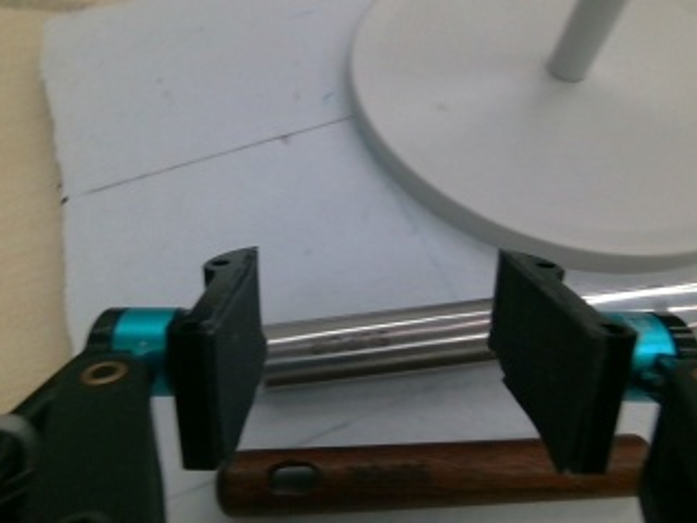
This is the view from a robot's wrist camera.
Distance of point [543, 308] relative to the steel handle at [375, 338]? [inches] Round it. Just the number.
3
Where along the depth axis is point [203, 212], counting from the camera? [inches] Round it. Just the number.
8
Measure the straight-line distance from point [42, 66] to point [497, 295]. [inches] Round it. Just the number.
10
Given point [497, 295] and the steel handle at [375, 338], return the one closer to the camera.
point [497, 295]
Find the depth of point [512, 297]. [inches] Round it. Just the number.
4
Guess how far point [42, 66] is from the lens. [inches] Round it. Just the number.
9
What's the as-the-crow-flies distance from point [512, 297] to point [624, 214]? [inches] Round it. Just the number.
5
